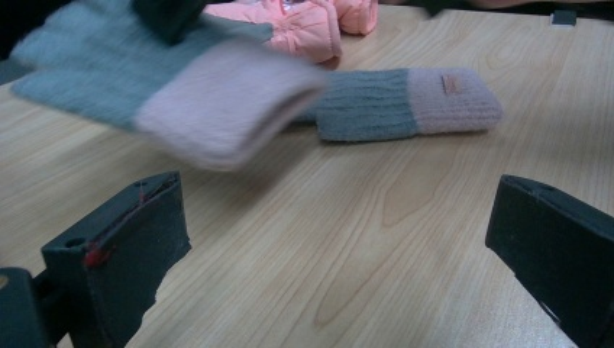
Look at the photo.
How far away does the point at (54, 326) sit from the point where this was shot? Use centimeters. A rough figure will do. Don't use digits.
six centimetres

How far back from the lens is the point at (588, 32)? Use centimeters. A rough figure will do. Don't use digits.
thirty-one centimetres

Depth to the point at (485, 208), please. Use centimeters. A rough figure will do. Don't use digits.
sixteen centimetres

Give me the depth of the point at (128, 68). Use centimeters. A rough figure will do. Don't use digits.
fifteen centimetres

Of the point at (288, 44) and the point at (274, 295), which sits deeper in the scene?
the point at (288, 44)

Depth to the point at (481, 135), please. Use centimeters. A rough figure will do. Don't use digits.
twenty centimetres

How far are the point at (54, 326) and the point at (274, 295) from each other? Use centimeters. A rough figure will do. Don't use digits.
nine centimetres

